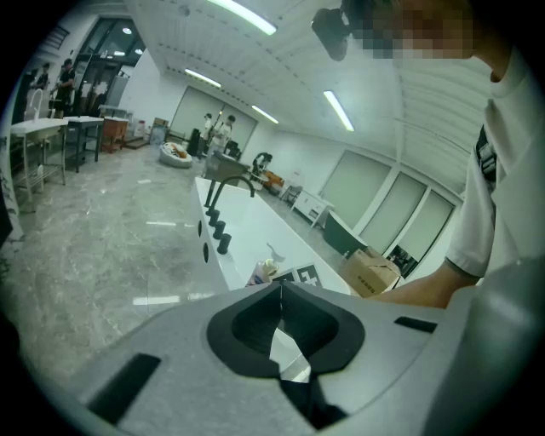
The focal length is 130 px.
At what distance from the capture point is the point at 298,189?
430.3 cm

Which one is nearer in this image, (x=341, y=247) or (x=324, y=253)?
(x=324, y=253)

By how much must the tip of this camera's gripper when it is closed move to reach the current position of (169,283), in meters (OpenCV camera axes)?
(-0.773, 0.422, 0.597)

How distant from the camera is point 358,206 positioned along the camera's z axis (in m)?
3.169

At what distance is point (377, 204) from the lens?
2.750 meters

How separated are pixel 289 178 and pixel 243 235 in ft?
11.645

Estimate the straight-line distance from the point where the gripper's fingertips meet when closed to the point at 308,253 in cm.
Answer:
91.9

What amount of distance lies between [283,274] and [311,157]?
4.758 metres

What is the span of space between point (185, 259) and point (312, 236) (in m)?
2.586

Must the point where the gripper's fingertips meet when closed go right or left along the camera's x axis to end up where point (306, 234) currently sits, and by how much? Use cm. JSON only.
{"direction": "right", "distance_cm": 67.5}

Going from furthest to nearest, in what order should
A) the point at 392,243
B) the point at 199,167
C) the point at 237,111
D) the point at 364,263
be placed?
the point at 237,111, the point at 199,167, the point at 392,243, the point at 364,263

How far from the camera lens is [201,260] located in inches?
27.20

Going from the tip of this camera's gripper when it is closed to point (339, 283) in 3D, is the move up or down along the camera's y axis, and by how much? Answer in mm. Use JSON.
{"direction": "down", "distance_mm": 393}

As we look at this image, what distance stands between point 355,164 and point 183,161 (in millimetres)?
4651

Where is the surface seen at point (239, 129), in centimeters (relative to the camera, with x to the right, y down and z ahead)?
(-163.9, -401.3, 508.5)

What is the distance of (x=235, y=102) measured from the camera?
419.9 cm

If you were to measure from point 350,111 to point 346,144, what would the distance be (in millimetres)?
1488

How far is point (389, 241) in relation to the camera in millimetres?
2522

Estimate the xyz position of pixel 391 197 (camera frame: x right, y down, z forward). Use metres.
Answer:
(2.885, -0.498, 2.567)

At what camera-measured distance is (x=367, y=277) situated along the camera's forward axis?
1.571 meters

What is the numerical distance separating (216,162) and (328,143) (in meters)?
3.643

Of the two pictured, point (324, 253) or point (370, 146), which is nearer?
point (324, 253)

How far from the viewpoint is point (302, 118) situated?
3573 millimetres

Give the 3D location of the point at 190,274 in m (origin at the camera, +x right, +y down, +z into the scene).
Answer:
(-0.678, 0.452, 0.865)

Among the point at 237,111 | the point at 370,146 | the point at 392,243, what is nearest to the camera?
the point at 392,243

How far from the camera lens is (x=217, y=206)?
4.376ft

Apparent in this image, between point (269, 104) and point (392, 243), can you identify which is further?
point (269, 104)
